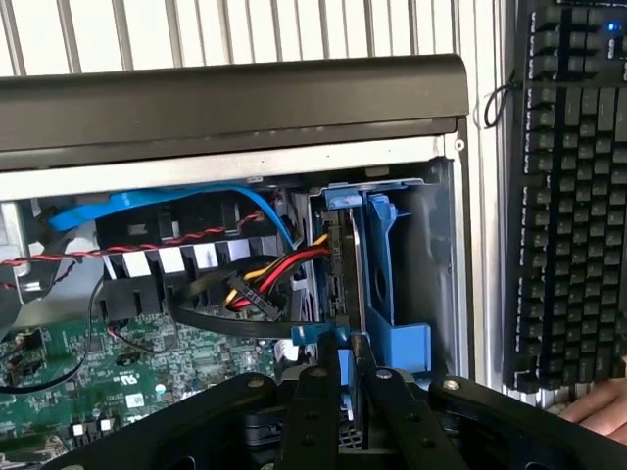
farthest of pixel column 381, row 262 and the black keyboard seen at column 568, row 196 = The black keyboard seen at column 568, row 196.
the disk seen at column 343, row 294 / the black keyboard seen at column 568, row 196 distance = 27.3 centimetres.
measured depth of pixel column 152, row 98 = 15.6 centimetres.
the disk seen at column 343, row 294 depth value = 20.1 centimetres.
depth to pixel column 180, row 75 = 15.9 centimetres.
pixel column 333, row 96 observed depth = 16.6 centimetres.
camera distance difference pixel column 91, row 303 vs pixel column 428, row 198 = 6.8 centimetres.
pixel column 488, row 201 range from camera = 37.5 centimetres.
